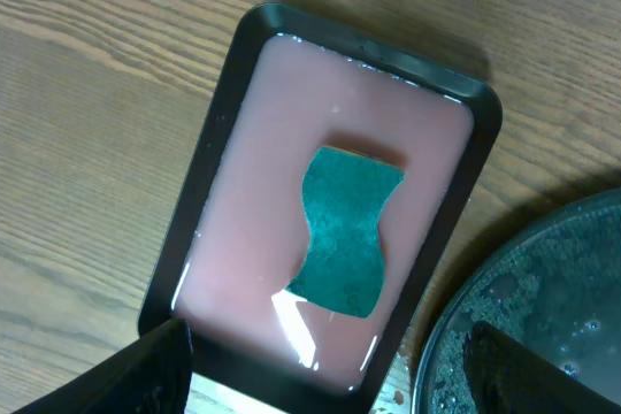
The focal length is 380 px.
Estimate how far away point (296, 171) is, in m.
0.296
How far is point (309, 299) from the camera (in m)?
0.277
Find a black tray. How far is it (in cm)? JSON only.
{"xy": [231, 368], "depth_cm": 29.9}
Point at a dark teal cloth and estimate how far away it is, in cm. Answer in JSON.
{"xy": [350, 182], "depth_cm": 26.4}
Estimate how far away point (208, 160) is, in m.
0.280
